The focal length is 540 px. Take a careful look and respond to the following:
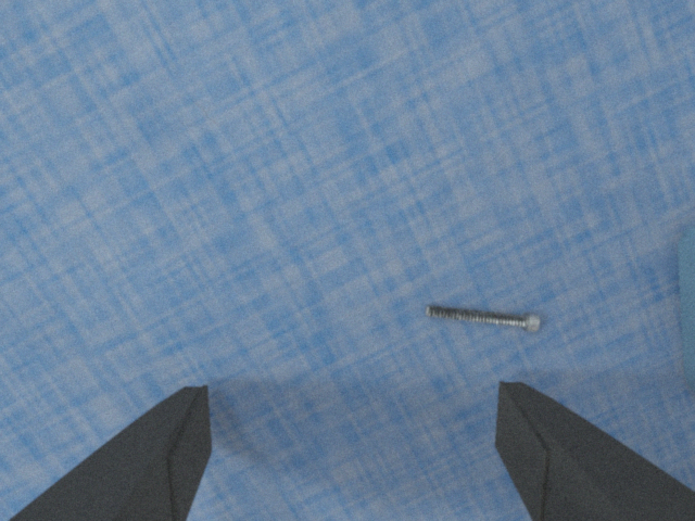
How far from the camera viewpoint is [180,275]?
12.5 centimetres

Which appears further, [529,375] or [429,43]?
[529,375]

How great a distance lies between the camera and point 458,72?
0.118m

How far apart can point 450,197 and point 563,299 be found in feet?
0.127

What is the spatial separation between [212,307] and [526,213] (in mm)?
77

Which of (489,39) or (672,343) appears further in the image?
(672,343)

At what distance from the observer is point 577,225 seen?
129mm

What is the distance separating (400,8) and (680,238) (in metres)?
0.084

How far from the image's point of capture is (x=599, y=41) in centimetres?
11.9

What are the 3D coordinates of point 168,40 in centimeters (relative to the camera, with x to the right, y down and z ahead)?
(-3.7, -4.6, 11.3)

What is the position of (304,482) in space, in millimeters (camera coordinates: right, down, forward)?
(-11, 58, 141)

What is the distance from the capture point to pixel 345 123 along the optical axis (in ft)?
0.392

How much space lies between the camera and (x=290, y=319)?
13.0 centimetres

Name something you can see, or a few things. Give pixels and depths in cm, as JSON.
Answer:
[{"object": "bolt", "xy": [487, 317], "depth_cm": 13.0}]

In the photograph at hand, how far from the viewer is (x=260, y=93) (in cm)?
11.7

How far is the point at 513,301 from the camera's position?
132mm
